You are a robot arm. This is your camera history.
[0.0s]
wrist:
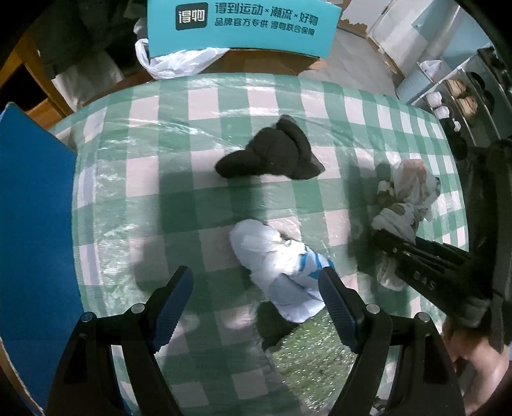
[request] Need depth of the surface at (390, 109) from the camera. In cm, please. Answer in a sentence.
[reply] The camera is separated from the surface at (390, 109) by 20.8 cm.
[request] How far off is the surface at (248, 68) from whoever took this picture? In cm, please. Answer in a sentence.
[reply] The picture puts the surface at (248, 68) at a depth of 32.2 cm.
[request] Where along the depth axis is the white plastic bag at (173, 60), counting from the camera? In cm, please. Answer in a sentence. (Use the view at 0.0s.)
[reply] The distance from the camera to the white plastic bag at (173, 60) comes out to 23.3 cm.
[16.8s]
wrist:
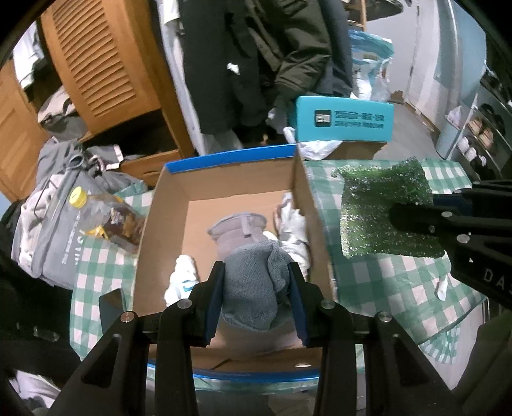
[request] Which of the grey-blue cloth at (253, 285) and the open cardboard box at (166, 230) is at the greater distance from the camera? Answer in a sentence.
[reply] Ranking the grey-blue cloth at (253, 285) and the open cardboard box at (166, 230) by depth, the farther comes out as the open cardboard box.
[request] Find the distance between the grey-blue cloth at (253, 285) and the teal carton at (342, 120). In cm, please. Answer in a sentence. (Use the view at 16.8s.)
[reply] Taking depth into account, the grey-blue cloth at (253, 285) and the teal carton at (342, 120) are 55.9 cm apart.
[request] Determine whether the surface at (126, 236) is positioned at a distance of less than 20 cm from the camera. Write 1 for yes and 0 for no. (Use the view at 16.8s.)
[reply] 0
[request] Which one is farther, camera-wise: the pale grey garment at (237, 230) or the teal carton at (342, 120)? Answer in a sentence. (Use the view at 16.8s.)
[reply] Checking the pale grey garment at (237, 230) against the teal carton at (342, 120), the farther from the camera turns out to be the teal carton.
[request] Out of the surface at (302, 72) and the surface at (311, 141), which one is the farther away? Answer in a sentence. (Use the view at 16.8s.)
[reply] Comparing how far the surface at (302, 72) and the surface at (311, 141) are from the camera, the farther is the surface at (311, 141).
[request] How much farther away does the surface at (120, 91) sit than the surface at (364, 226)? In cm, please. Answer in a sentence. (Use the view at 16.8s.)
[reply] Relative to the surface at (364, 226), the surface at (120, 91) is further back by 34.2 cm.
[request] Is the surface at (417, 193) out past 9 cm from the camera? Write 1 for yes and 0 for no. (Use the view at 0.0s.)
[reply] 1
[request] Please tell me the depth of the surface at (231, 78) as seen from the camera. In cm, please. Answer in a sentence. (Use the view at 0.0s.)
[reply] The distance from the camera to the surface at (231, 78) is 16.7 cm.
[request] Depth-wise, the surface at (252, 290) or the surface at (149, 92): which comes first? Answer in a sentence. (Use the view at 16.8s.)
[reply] Looking at the surface at (252, 290) and the surface at (149, 92), what sits nearer the lens is the surface at (252, 290).
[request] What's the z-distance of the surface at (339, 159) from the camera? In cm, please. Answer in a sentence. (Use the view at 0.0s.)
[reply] The camera is separated from the surface at (339, 159) by 19.5 cm.
